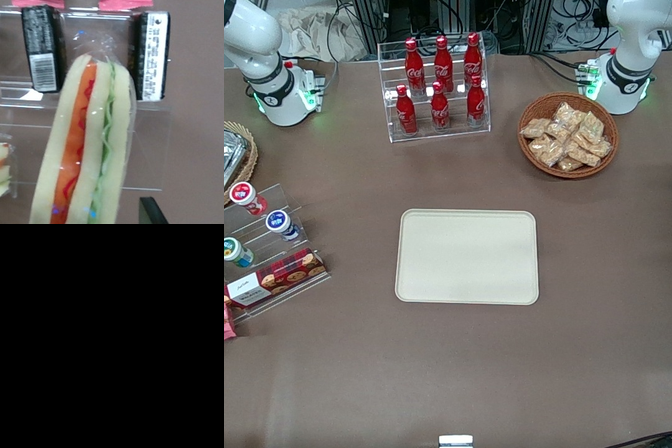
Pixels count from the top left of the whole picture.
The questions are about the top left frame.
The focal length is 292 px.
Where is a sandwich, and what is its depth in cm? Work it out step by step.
Pixel: (82, 168)
Edge pixels: (42, 163), (123, 181)
Apparent size = √((123 − 42)² + (181 − 163)²) = 83 px
Actual size ≈ 5.3 cm
Depth = focal length × actual size ÷ apparent size = 292 × 5.3 ÷ 83 = 18.6 cm
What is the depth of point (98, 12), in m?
0.361
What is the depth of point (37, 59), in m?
0.244
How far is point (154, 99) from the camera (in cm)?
25.0
